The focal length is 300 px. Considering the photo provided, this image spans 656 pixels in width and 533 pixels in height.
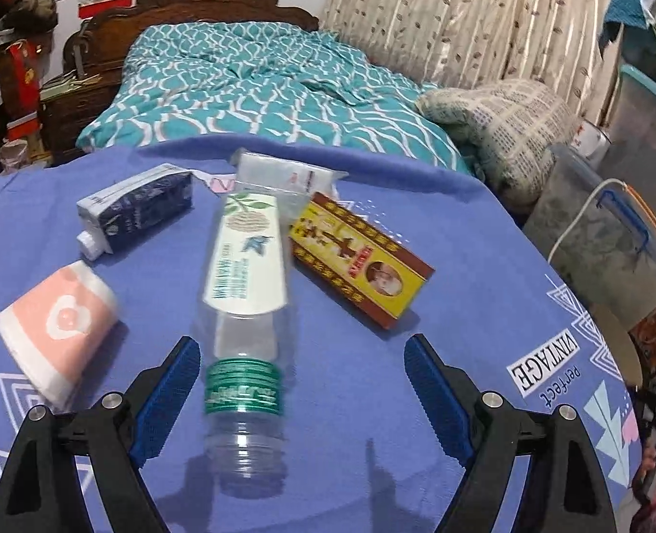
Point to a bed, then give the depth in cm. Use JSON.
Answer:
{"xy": [254, 90], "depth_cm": 75.3}

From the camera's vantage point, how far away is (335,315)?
0.23 m

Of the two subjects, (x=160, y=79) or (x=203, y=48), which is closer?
(x=160, y=79)

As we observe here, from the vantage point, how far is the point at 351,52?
148.8 cm

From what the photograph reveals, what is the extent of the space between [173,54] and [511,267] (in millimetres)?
1665

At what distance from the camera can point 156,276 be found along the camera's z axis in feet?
0.71

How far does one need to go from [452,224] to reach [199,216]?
0.34m

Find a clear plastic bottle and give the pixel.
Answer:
(242, 321)

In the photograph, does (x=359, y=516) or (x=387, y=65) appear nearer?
(x=359, y=516)

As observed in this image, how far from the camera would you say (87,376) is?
0.452ft

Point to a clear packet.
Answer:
[283, 177]

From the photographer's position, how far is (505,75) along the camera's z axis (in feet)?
3.09

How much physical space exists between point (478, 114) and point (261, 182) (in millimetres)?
600

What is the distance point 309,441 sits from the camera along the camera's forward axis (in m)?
0.16

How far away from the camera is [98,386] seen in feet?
0.45

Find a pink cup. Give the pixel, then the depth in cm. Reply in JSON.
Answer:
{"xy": [59, 326], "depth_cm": 12.1}

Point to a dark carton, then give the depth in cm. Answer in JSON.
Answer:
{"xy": [136, 211], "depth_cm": 22.4}

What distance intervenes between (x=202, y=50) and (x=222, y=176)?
128.0cm

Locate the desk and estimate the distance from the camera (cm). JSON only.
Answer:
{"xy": [408, 403], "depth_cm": 19.0}

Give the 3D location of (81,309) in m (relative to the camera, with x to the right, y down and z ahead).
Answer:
(-0.151, 0.027, 0.135)

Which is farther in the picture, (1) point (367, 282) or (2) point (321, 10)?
(2) point (321, 10)

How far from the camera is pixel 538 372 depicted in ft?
0.76

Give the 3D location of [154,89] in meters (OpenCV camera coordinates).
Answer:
(-0.454, -0.478, 0.588)
